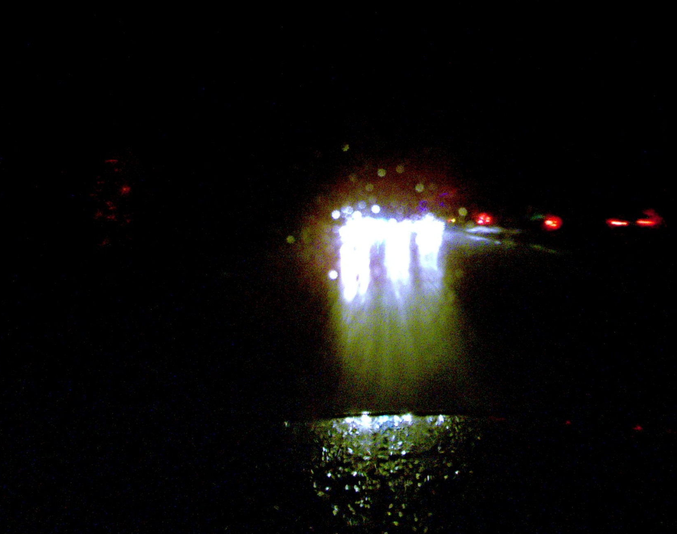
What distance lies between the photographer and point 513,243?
818 inches

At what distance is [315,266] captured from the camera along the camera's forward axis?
1549 centimetres

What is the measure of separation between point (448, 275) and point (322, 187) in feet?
112

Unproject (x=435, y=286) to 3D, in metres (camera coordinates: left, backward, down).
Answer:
(-2.48, -9.38, 0.52)

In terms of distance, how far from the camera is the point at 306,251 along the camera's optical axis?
23.4 m

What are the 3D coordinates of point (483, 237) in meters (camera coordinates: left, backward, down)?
(-11.47, -28.18, -2.22)

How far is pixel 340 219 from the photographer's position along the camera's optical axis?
229 feet

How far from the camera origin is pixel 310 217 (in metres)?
46.5

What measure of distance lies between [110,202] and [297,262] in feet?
27.0

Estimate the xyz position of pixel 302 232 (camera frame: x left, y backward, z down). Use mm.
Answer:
(3626, -39343, -3612)

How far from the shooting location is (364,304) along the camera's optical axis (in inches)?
307

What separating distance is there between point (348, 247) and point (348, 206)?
40.7 metres

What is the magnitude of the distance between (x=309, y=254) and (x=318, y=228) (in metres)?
31.0

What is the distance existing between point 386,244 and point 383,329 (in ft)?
87.0

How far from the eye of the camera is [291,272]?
13.9m

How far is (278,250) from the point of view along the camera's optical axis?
25296 mm

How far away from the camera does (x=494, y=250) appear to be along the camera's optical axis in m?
17.7
